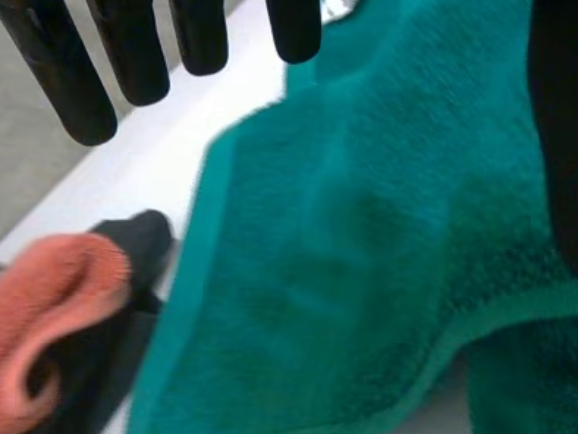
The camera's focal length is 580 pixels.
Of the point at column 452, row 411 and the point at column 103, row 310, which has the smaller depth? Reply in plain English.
The point at column 452, row 411, by the look of it.
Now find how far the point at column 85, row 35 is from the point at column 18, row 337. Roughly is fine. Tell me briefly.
Just about 0.47 m.
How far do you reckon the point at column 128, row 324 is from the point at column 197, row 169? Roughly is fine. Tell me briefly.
Close to 0.16 m.
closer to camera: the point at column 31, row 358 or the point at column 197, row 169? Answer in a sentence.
That would be the point at column 31, row 358.
